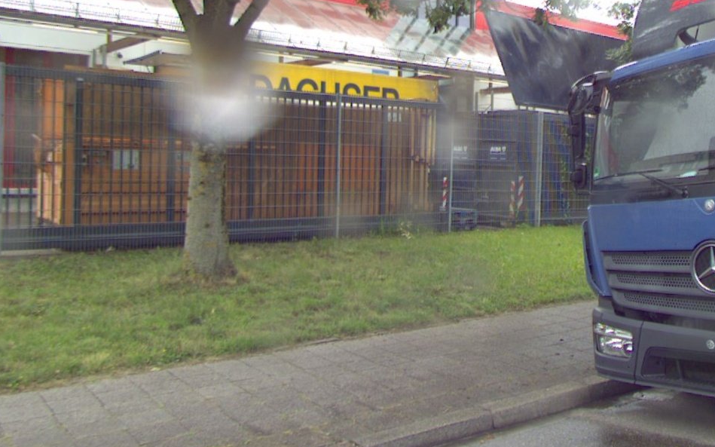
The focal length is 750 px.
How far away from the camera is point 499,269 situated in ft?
32.2

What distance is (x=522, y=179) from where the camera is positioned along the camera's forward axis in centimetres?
1621

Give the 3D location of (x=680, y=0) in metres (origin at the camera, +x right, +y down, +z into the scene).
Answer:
(2.31, -1.53, 5.05)

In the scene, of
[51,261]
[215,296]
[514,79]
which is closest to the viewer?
[215,296]

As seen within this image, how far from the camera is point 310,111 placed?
43.8 ft

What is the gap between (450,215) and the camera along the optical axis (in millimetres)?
14459

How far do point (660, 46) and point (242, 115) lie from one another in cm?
859

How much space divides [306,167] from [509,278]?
185 inches

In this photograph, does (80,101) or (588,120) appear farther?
(80,101)

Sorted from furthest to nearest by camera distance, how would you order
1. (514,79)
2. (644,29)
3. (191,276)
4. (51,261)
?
1. (514,79)
2. (51,261)
3. (191,276)
4. (644,29)

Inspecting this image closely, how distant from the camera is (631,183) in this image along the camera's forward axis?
475 cm

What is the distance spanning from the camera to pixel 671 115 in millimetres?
5851

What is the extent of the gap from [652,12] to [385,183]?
8.96m

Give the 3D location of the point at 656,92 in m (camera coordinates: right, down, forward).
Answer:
(2.37, -1.00, 5.67)

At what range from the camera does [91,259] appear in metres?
10.1

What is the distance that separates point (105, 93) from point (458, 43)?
20179 millimetres

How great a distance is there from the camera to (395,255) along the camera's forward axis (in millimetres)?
11276

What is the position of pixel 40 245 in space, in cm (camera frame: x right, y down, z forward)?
(-422, 26, 1066)

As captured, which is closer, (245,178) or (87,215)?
(87,215)

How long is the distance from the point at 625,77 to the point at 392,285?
4.58 m

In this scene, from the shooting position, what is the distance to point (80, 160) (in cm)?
1089

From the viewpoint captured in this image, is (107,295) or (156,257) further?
(156,257)

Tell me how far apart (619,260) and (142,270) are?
6.13 meters
